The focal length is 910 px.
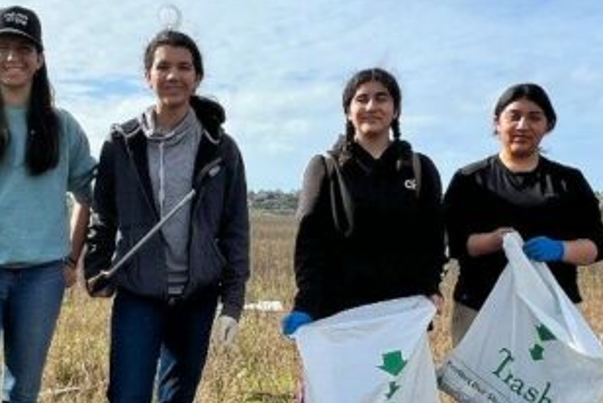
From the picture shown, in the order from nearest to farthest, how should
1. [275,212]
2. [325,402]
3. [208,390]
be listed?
[325,402] → [208,390] → [275,212]

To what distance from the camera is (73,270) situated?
357 centimetres

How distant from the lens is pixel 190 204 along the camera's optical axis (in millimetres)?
3470

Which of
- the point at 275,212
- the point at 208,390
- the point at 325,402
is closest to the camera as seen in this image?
the point at 325,402

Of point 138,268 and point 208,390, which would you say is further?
point 208,390

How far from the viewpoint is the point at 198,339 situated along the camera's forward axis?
3.50 metres

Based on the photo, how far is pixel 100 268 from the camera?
350 cm

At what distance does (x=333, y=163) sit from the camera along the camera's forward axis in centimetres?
362

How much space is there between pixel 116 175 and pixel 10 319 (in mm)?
687

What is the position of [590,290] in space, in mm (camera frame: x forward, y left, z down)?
(14340, -4284, 1377)

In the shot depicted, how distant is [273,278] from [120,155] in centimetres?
1180

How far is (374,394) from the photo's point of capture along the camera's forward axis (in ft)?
11.2

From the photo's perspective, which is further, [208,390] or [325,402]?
[208,390]

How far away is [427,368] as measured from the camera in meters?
3.52

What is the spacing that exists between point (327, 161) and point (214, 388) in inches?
93.9

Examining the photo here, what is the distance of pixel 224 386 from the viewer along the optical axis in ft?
18.6

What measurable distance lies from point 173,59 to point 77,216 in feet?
2.55

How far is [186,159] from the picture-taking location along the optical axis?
350 centimetres

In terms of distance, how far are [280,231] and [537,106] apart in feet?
105

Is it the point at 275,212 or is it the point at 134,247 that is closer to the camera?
the point at 134,247

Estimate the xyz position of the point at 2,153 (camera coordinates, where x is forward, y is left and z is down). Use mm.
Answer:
(3207, 1079, -179)

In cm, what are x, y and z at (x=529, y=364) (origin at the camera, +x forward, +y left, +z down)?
(358, -86, 63)

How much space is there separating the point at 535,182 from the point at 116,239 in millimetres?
1653
